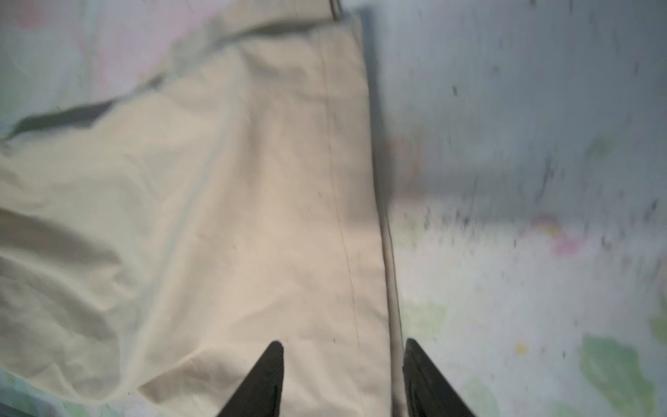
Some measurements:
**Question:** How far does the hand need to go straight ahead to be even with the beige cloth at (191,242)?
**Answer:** 7.8 cm.

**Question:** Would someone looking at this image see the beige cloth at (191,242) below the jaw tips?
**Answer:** No.

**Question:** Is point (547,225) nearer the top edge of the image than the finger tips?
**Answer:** Yes.

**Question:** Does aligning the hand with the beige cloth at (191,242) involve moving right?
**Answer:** no

